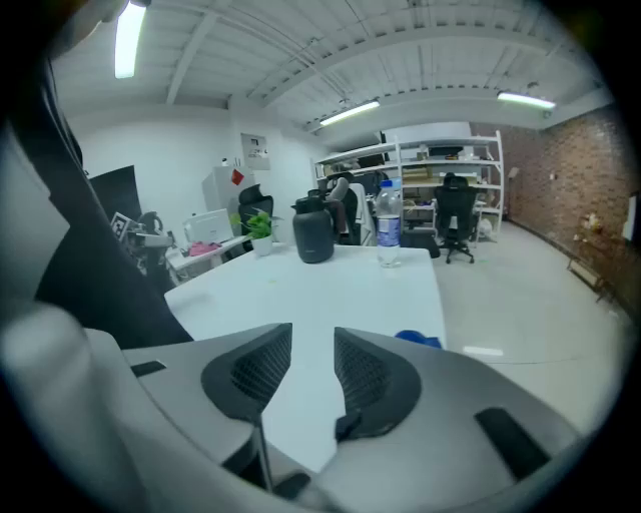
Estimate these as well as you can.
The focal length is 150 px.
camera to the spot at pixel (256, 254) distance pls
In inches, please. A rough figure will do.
About 28 in from the camera.
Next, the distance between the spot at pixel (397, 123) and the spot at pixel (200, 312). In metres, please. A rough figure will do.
4.28 m
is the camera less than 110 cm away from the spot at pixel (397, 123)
No.
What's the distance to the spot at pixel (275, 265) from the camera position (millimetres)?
554 mm from the camera.
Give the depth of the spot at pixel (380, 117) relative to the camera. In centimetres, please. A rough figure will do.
Somewhere near 260 cm.
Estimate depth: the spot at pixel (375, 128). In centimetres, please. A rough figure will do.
About 283 cm.
